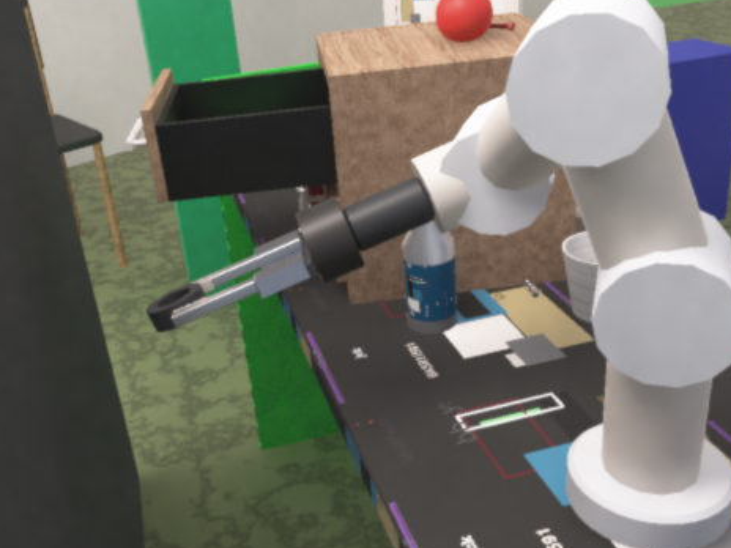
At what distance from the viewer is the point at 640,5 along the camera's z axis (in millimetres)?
506

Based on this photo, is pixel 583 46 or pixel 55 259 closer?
pixel 583 46

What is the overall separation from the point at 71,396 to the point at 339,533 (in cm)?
72.1

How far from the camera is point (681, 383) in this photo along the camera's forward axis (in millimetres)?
540

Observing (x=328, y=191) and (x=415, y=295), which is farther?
(x=328, y=191)

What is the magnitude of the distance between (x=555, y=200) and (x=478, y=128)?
1.014ft

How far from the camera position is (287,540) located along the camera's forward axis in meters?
1.53

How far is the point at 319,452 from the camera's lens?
176.0cm

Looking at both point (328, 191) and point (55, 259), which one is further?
point (55, 259)

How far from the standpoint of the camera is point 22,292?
0.80m

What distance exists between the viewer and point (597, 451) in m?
0.65

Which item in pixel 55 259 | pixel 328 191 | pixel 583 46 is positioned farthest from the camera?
pixel 55 259

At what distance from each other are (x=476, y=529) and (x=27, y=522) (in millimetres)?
349

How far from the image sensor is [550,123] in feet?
1.60

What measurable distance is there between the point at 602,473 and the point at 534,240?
380 millimetres

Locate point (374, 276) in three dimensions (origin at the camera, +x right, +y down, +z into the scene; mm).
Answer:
(10, 3, 953)

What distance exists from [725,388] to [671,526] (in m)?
0.23

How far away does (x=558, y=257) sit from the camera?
968 millimetres

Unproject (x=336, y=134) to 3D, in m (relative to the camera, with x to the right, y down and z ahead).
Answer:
(-0.031, -0.150, 0.874)

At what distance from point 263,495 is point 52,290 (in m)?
0.80

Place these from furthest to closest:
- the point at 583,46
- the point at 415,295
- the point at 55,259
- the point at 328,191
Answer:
the point at 55,259
the point at 328,191
the point at 415,295
the point at 583,46

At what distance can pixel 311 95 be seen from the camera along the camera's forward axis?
107.6 centimetres

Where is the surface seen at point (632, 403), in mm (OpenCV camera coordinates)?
(185, 90, 579)
